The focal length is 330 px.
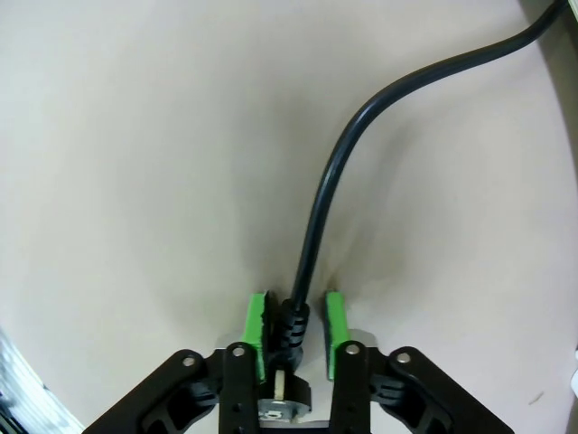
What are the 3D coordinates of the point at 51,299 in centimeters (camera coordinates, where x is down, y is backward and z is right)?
(4.8, -16.5, -15.1)

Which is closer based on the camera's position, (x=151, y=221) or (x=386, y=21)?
(x=386, y=21)

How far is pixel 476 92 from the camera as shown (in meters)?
0.124

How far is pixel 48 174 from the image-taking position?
0.464ft

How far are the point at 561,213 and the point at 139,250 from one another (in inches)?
9.06

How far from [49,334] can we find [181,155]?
163mm

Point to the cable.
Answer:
(318, 221)

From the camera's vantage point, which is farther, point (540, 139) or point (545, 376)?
point (545, 376)

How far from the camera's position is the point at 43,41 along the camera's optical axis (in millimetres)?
120

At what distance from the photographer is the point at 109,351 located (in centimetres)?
17.4

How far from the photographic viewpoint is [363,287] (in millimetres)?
155

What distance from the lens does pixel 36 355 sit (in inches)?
7.15

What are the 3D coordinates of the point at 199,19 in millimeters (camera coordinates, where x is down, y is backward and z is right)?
(-90, -120, -40)

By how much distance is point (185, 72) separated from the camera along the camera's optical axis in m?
0.127

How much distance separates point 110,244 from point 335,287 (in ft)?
0.383

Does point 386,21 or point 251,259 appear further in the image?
point 251,259

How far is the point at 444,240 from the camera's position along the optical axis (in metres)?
0.146

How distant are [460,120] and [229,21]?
0.111 meters
